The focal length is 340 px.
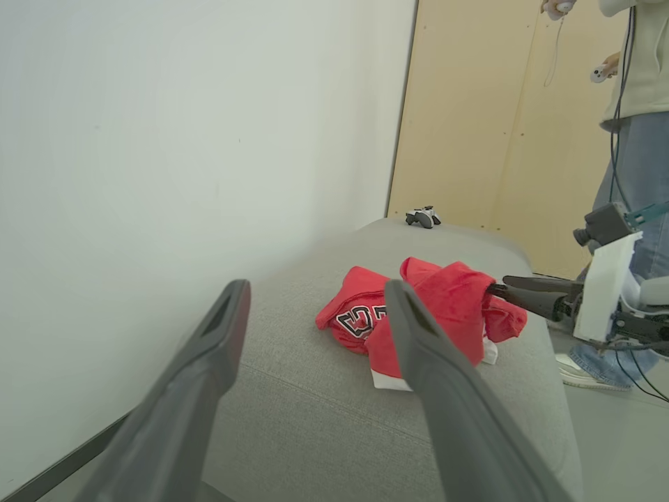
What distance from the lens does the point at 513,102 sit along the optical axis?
6.218 ft

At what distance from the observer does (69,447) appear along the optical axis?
61.1cm

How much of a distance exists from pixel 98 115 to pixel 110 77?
67mm

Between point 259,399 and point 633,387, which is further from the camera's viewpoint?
point 633,387

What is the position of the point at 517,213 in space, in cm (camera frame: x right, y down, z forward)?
(107.8, -21.9, 201.9)

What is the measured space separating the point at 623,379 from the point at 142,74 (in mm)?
1513

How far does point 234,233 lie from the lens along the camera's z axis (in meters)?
0.93

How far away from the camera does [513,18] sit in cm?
180.4

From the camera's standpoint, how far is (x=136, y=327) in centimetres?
71.1

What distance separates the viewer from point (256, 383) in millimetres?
445

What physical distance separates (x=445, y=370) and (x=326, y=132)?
129.5 centimetres

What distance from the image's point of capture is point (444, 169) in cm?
209.6

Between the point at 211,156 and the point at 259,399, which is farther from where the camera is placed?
the point at 211,156

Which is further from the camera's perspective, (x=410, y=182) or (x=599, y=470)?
(x=410, y=182)

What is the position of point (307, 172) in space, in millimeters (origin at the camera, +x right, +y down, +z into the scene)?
(-97, -279, 1219)

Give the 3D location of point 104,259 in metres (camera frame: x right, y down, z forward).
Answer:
(-0.436, 0.016, 0.620)

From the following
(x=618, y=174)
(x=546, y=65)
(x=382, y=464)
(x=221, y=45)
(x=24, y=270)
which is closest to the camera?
(x=382, y=464)

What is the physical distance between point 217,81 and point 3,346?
0.65 m

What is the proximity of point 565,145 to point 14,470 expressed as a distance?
2.43m

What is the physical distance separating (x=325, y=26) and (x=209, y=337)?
4.165ft

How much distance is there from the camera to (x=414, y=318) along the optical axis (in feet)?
0.30

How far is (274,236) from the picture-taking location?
1.11 m

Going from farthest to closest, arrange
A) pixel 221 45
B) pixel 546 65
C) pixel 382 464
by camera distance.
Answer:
pixel 546 65
pixel 221 45
pixel 382 464
